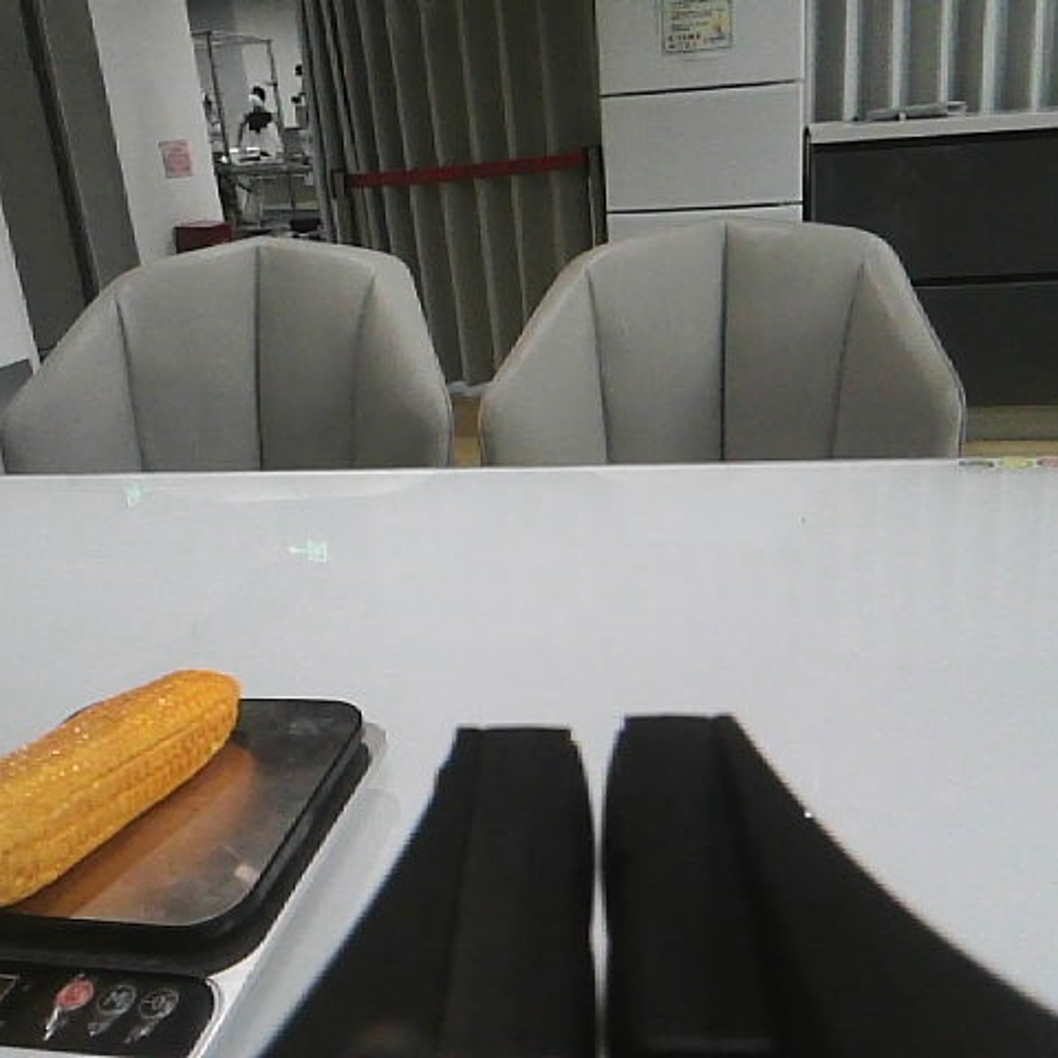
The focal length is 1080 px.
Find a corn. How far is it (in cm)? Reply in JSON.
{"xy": [1, 832], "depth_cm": 35.2}
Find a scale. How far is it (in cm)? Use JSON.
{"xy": [115, 959], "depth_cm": 35.7}
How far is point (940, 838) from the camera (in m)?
0.423
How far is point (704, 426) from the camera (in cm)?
118.0
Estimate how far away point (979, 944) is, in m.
0.370
